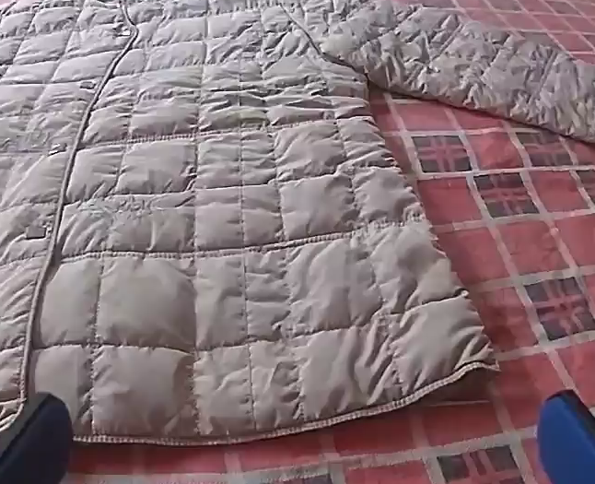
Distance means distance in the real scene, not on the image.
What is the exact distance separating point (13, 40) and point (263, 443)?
0.52m

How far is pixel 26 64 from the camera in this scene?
0.50 meters

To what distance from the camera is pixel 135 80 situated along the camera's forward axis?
0.47 meters

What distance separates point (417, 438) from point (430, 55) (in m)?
0.38

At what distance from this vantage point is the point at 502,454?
0.27 metres

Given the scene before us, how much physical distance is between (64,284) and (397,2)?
0.48 meters

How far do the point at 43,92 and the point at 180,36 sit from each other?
0.498 ft

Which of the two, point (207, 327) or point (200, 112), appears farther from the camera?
point (200, 112)

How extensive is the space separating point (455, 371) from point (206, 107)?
0.28 meters

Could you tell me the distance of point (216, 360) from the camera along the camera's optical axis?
289 millimetres

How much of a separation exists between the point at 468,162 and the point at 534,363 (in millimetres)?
178

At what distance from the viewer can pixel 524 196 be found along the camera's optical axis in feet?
1.31

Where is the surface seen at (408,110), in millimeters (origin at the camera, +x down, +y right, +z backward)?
(-112, 94, -469)

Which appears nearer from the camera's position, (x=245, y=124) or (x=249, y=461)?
(x=249, y=461)

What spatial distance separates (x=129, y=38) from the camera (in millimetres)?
536

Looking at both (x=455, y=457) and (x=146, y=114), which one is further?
(x=146, y=114)

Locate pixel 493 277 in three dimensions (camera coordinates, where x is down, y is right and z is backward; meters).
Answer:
(0.023, 0.125, -0.347)

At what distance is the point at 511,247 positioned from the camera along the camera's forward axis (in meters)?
0.36

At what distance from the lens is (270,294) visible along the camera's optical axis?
0.32 metres

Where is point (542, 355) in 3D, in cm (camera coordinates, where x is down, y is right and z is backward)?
(6.7, 14.4, -30.7)

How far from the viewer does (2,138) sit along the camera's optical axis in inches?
16.19
